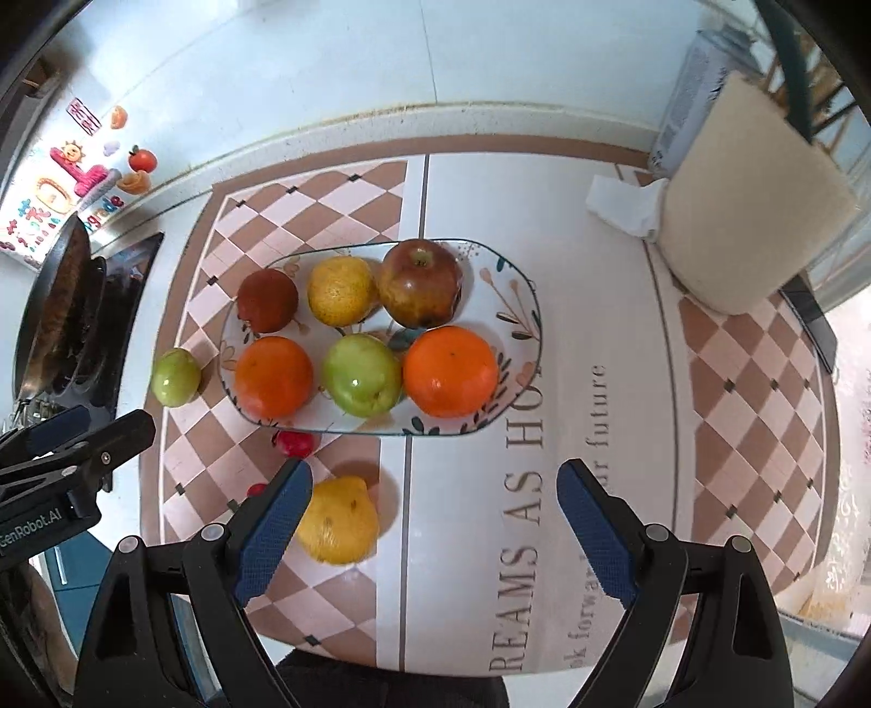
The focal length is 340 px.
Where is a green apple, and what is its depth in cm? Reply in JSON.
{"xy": [361, 374], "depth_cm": 21.2}
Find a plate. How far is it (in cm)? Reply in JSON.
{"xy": [500, 308], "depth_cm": 26.0}
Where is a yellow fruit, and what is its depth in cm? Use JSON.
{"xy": [343, 291], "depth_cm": 23.1}
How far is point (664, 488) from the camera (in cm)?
21.8
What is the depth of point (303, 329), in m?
0.28
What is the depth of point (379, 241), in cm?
30.6
